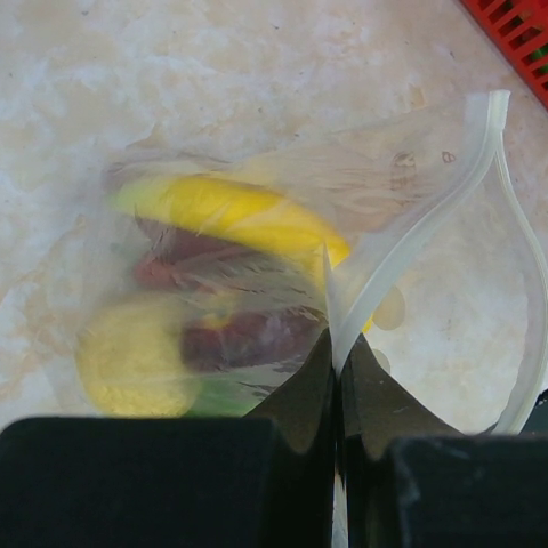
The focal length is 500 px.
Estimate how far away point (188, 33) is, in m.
0.349
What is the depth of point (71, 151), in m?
0.316
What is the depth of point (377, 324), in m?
0.384
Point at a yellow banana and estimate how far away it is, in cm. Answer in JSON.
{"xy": [227, 211], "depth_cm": 27.7}
